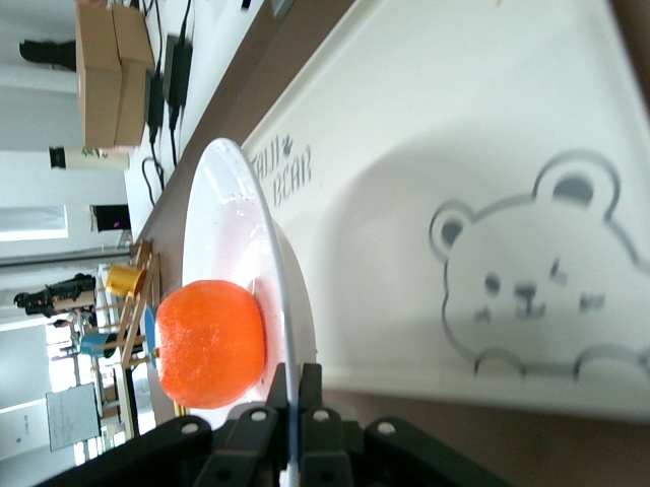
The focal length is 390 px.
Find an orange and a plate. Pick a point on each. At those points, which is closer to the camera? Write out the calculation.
Orange: pixel (208, 343), depth ≈ 19.8 cm
Plate: pixel (243, 232), depth ≈ 22.6 cm
Depths: 19.8 < 22.6
Closer to the camera: orange
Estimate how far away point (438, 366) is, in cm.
24.6
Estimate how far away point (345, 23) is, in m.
0.293
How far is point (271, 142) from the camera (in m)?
0.406
